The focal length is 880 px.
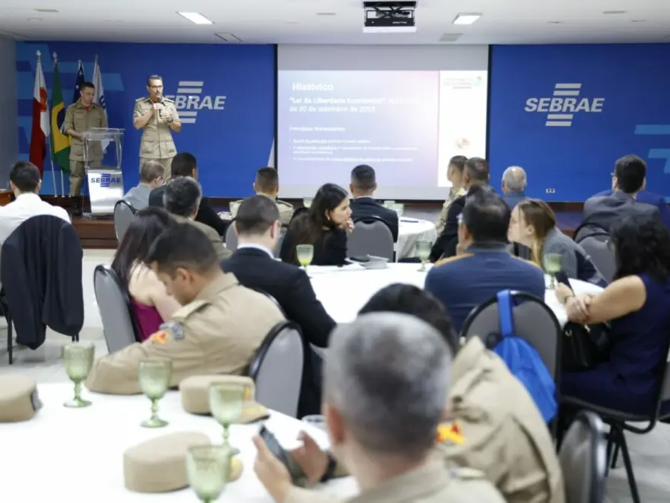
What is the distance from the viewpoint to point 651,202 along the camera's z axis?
20.4 ft

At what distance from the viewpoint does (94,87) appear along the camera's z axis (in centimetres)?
1307

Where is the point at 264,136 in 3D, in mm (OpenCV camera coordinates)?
(-1120, -1826, 13894)

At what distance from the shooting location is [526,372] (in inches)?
103

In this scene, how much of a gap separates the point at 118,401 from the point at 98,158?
33.2 feet

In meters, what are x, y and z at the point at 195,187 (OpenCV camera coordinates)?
(-0.74, -0.34, 4.67)

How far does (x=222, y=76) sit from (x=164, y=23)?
2797mm

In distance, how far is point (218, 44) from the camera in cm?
1368

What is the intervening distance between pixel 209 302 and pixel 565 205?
12.0 meters

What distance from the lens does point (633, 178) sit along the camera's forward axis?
6.02 m

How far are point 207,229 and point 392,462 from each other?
3857mm

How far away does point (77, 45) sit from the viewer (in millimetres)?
13648

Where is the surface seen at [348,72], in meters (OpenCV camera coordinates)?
(0.21, -2.79, 13.73)

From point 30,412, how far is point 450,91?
12070 millimetres

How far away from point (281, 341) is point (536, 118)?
11.9 m

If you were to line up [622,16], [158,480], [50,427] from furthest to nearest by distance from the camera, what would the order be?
1. [622,16]
2. [50,427]
3. [158,480]

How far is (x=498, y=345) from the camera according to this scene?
9.01 feet

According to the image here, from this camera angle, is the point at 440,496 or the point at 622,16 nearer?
the point at 440,496

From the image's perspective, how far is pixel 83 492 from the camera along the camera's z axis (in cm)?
179

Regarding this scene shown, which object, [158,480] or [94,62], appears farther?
[94,62]

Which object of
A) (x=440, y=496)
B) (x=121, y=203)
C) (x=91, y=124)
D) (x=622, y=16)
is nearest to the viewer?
(x=440, y=496)

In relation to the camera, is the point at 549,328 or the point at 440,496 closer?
the point at 440,496

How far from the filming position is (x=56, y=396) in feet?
8.00
